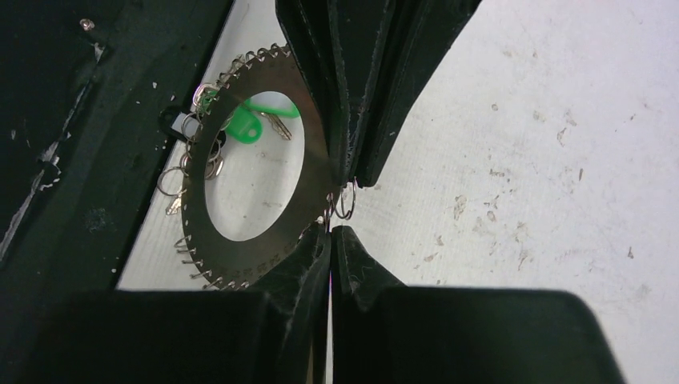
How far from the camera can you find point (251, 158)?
25.5 centimetres

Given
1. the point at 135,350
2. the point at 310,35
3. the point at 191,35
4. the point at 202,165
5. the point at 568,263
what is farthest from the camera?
the point at 568,263

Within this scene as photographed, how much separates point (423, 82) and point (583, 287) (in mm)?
310

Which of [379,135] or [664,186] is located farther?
[664,186]

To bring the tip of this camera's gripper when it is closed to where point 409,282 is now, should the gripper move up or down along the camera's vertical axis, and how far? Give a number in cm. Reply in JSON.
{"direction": "down", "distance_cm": 5.4}

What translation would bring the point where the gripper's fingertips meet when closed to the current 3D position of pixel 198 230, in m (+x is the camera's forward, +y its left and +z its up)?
(0.061, 0.081, -0.006)

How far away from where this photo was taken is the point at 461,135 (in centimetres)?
30.3

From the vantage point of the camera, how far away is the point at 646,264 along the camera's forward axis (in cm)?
33.7

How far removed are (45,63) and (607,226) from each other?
0.48 metres

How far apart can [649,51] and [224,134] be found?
17.92 inches

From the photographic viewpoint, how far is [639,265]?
0.33 m

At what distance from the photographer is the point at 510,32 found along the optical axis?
1.087ft

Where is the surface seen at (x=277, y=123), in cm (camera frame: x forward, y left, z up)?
(26.3, 4.5, 5.1)

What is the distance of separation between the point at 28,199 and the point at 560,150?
42.4 cm

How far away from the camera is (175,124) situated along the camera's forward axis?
24.4 centimetres

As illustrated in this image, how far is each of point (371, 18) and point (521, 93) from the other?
0.955 ft

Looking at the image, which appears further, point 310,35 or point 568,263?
point 568,263

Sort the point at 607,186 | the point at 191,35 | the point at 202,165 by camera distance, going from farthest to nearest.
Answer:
the point at 607,186 > the point at 191,35 > the point at 202,165

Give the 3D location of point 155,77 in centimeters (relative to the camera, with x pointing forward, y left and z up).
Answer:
(24.5, 12.9, 8.1)

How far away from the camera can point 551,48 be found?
1.122 ft

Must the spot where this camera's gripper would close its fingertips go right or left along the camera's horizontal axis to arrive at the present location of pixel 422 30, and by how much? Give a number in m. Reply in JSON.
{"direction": "right", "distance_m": 0.027}

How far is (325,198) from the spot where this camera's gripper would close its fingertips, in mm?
16

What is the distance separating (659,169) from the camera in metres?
0.36

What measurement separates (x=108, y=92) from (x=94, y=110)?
1.6 cm

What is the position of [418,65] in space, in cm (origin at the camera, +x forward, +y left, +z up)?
(10.5, -2.5, 3.8)

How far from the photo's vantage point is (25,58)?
225 millimetres
